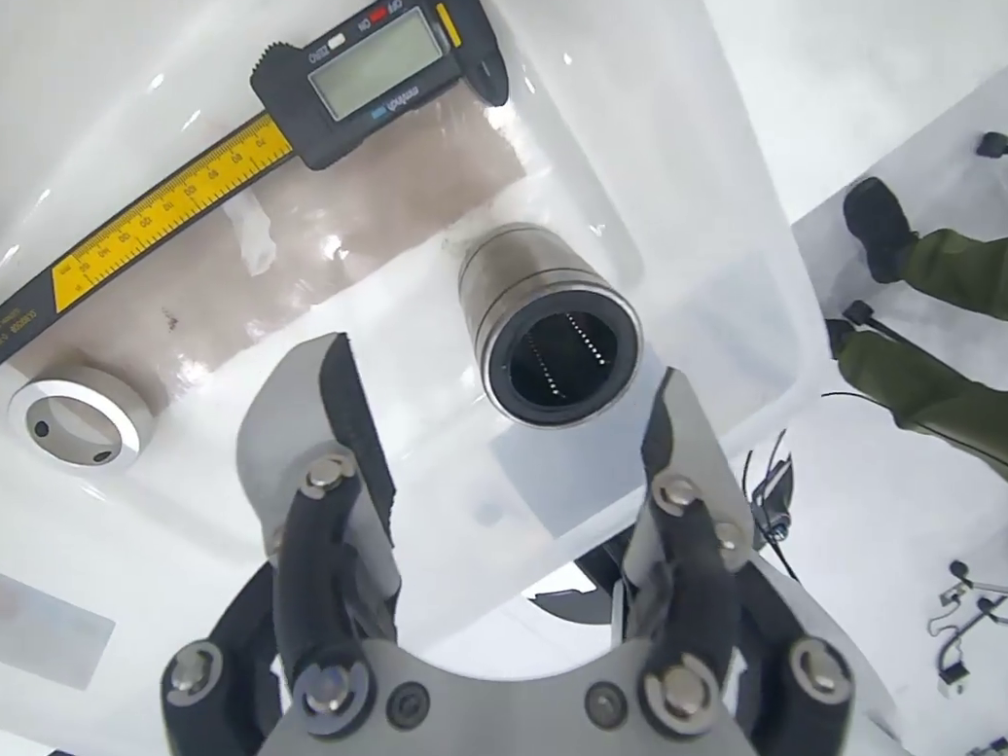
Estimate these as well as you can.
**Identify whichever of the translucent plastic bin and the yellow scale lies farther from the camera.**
the translucent plastic bin

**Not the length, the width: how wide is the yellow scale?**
1.5 cm

